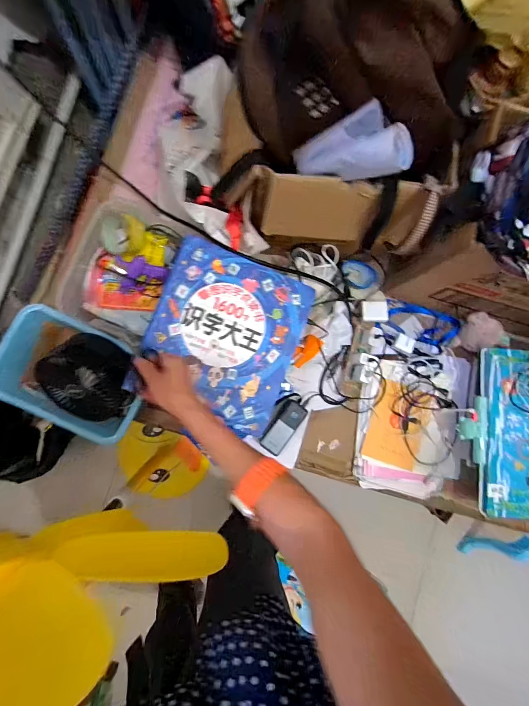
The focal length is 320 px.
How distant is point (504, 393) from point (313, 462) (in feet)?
1.641

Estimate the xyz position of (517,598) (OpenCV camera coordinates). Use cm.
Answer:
(107.0, 103.8, 136.3)

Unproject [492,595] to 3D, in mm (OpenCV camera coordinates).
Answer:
(1000, 1060, 1413)

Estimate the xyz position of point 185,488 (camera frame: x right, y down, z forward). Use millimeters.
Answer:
(-273, 465, 1109)

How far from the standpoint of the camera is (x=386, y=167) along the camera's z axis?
1.549 feet

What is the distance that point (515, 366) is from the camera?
0.807 meters

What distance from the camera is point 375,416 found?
81.2 centimetres

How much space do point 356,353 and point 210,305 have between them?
40.6 centimetres

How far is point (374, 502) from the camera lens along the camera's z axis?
69.55 inches

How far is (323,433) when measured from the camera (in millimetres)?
823

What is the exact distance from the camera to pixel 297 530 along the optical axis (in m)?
0.336

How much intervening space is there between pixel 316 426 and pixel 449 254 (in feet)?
1.576

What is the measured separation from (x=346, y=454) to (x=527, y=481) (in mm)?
446

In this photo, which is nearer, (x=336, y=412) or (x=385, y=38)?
(x=385, y=38)

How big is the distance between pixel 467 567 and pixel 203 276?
1.697 meters

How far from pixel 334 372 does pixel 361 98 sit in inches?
21.61

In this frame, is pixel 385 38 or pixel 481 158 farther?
pixel 481 158

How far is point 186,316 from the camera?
61.1 centimetres

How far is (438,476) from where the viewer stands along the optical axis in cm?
84.0

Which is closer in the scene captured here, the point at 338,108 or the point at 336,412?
the point at 338,108

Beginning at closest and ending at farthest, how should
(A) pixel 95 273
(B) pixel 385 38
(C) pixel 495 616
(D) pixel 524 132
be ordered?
(B) pixel 385 38, (D) pixel 524 132, (A) pixel 95 273, (C) pixel 495 616

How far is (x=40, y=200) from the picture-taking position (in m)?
1.069

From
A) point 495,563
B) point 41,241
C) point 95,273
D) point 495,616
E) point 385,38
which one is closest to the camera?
point 385,38
